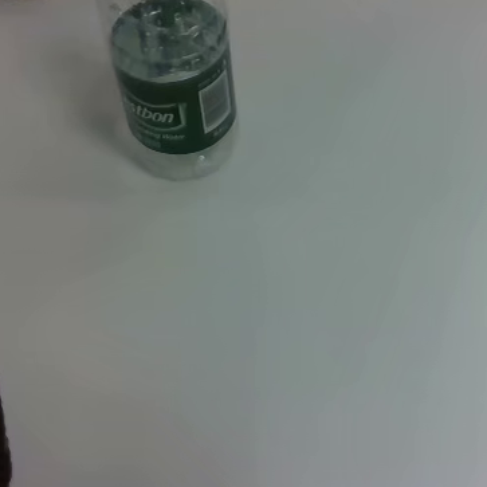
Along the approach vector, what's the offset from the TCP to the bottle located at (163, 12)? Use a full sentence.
The forward distance from the fingertips along the gripper's axis to the bottle located at (163, 12) is 272mm.
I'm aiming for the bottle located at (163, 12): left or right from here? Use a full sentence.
Relative to the gripper, the bottle located at (163, 12) is on the left.
